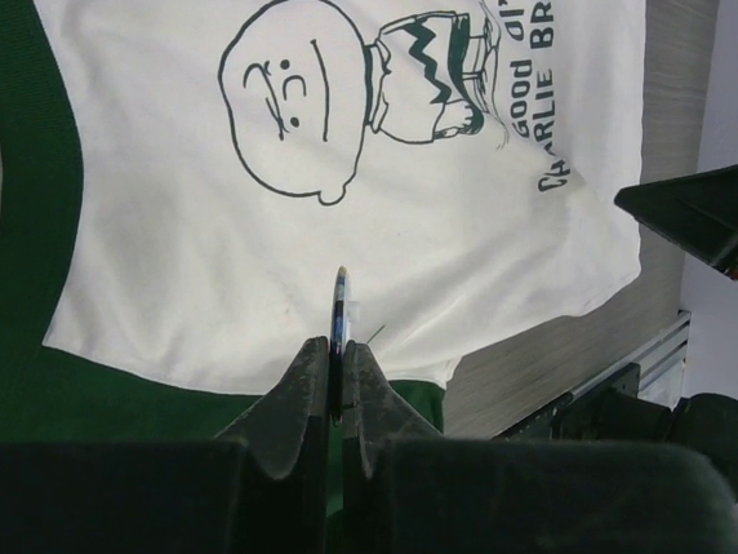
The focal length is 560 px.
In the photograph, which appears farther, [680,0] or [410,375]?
[680,0]

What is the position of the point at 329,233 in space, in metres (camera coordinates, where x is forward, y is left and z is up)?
(0.289, 0.021, 0.023)

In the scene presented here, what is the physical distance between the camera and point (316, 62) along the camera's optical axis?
267 mm

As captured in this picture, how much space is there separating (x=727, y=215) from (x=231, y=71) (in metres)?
0.31

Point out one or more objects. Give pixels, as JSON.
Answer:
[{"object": "brooch", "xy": [342, 298]}]

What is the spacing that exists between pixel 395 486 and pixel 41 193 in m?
0.19

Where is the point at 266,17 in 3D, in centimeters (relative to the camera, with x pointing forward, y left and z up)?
(24.3, 4.5, 11.4)

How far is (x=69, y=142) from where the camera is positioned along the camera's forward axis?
18.9 centimetres

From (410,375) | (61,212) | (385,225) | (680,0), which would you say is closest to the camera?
(61,212)

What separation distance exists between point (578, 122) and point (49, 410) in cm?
43.3

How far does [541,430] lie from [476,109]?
0.998 ft

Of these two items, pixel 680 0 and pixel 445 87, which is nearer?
pixel 445 87

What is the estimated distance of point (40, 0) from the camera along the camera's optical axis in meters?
0.18

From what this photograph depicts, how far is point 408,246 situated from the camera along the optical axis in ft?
1.08

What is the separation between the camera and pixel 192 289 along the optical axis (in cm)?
23.5

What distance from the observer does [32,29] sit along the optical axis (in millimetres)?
171

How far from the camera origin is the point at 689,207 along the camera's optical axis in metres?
0.37

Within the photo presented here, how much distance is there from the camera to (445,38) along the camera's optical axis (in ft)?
1.09
